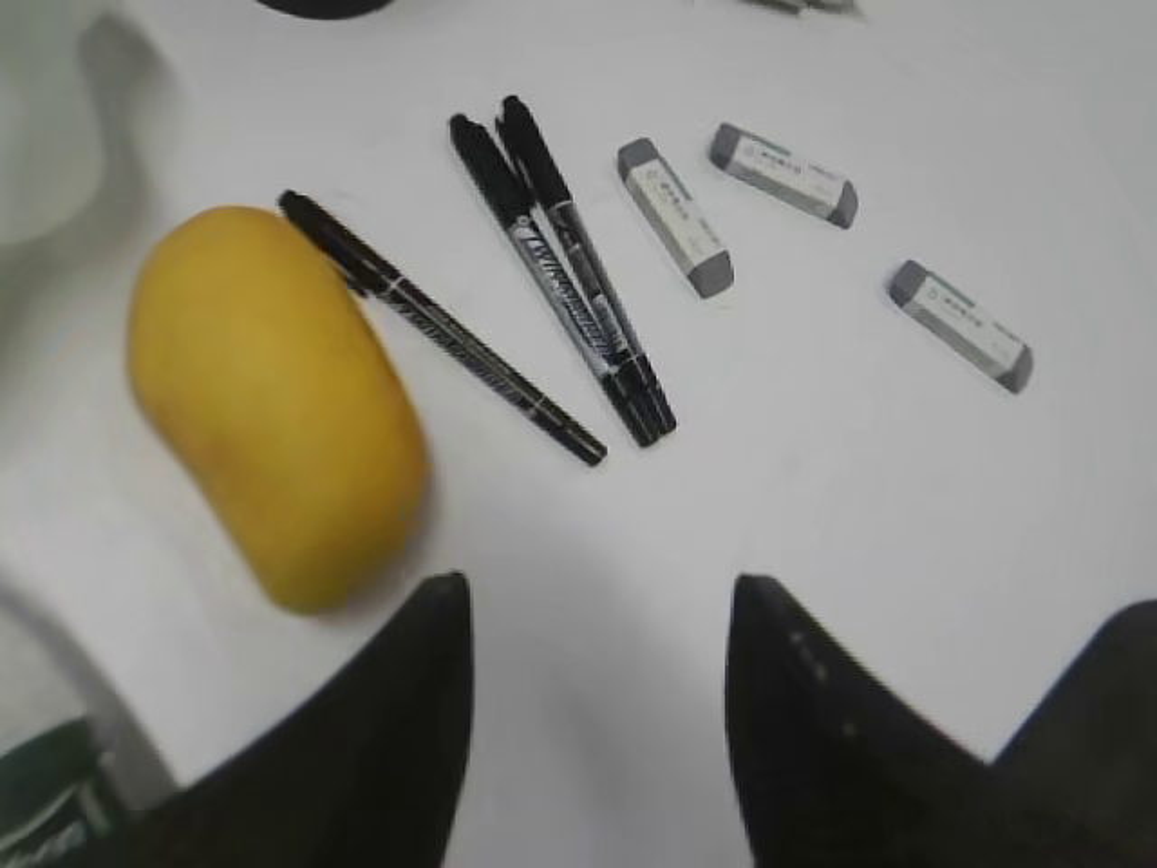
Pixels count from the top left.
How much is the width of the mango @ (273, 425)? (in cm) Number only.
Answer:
6.2
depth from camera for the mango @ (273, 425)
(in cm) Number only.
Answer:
22.6
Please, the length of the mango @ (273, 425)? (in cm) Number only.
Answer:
11.0
